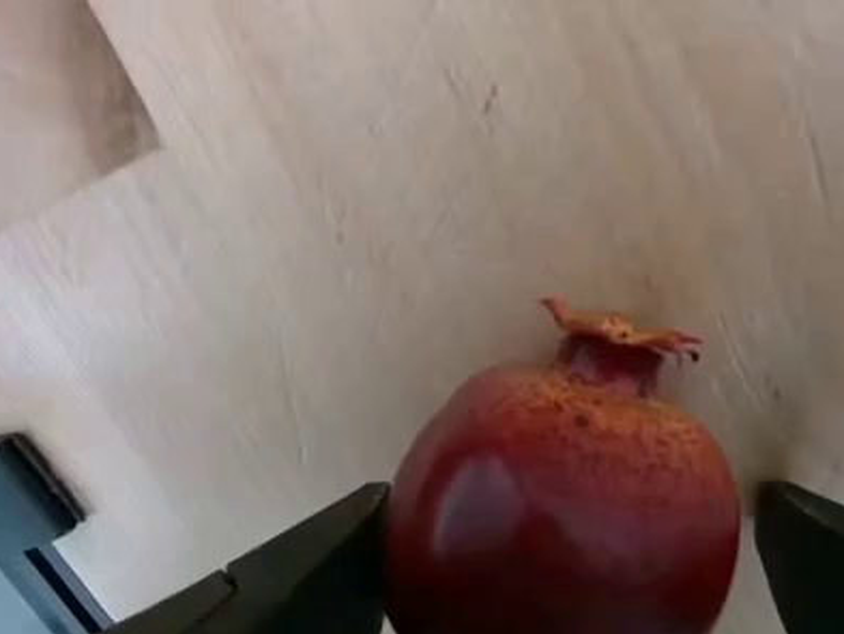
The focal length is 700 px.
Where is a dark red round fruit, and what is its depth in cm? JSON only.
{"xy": [561, 564], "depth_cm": 8.1}
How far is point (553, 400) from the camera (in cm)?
8.6
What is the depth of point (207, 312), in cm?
12.4
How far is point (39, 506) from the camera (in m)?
0.158
